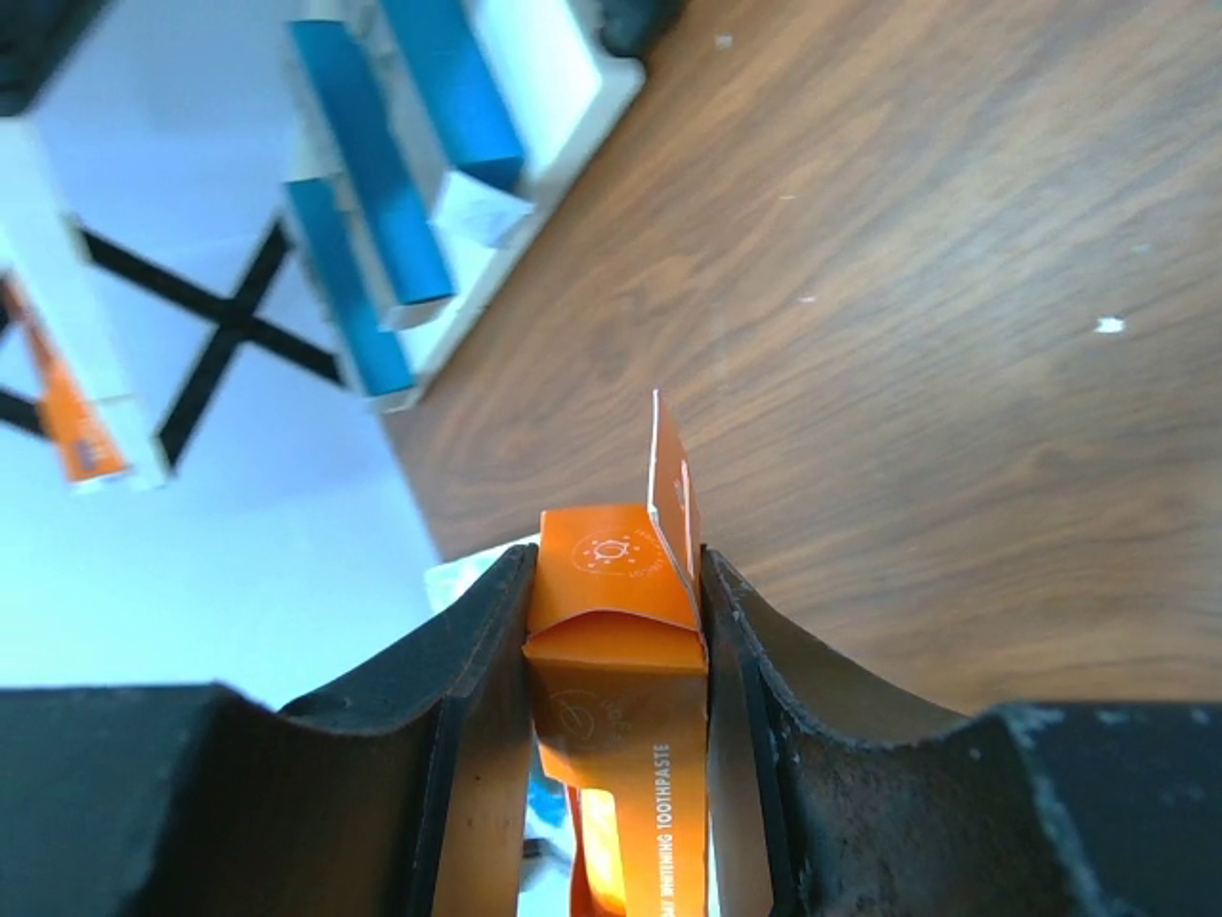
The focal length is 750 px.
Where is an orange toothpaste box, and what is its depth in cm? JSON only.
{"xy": [617, 658], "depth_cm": 11.3}
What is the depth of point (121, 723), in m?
0.034
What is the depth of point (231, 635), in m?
0.756
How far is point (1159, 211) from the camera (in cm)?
18.1
